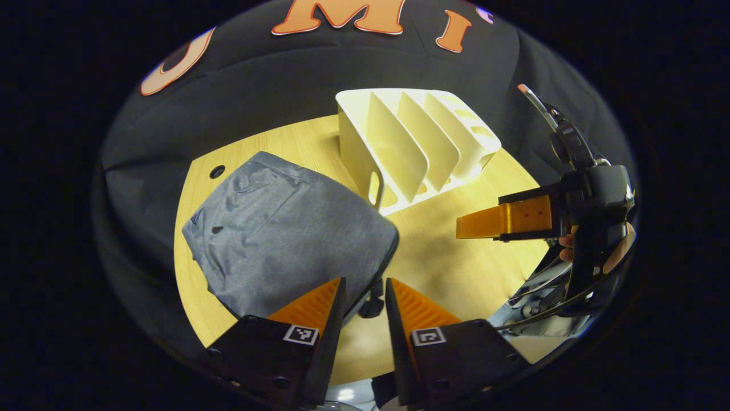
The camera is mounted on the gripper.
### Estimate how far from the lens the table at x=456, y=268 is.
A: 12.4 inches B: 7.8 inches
A

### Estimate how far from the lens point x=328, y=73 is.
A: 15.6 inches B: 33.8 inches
A

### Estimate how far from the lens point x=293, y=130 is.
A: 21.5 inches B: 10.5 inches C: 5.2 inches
A

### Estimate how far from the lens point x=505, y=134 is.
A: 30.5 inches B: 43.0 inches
A

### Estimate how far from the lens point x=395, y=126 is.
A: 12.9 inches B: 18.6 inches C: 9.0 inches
A

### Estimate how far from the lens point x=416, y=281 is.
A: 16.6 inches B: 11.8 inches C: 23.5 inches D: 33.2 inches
B

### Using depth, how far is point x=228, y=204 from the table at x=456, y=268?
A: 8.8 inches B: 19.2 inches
B

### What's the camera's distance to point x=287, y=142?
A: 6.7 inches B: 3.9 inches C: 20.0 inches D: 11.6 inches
C

